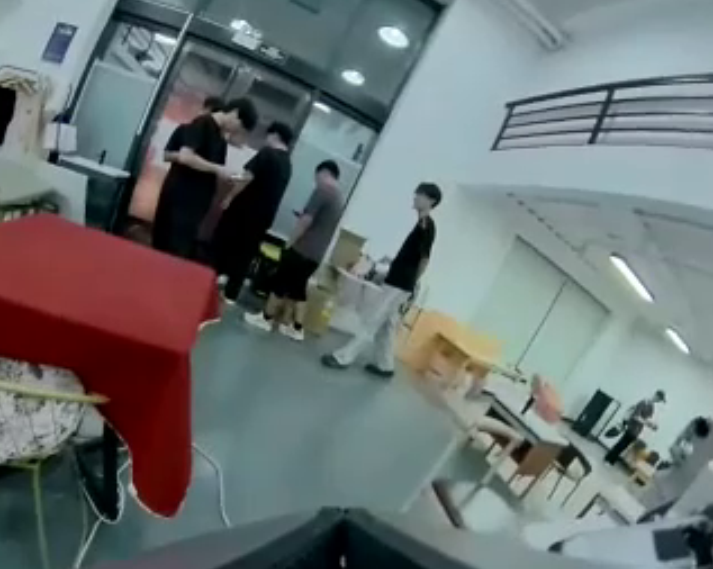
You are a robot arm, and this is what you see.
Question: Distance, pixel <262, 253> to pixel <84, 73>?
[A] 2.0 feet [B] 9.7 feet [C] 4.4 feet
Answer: B

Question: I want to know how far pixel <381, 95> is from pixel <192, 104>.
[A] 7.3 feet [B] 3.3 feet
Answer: A

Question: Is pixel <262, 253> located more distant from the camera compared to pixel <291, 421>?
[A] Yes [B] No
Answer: A

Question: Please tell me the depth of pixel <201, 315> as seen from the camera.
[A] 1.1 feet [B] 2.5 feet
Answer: B

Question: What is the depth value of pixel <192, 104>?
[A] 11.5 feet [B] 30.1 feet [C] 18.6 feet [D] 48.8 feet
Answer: A

